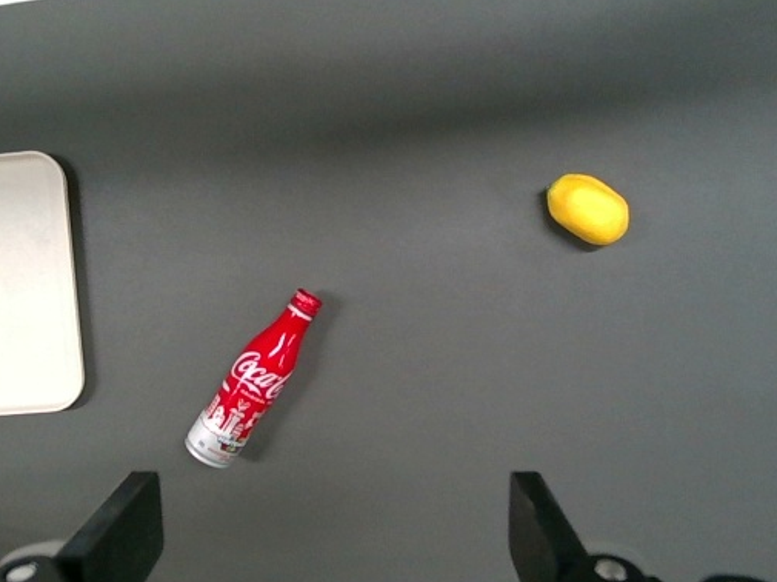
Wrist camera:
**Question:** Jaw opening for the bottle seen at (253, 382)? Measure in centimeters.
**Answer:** 5 centimetres.

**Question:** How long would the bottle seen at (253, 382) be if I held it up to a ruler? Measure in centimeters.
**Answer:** 19 centimetres.

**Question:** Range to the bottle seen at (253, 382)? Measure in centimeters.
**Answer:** 56 centimetres.

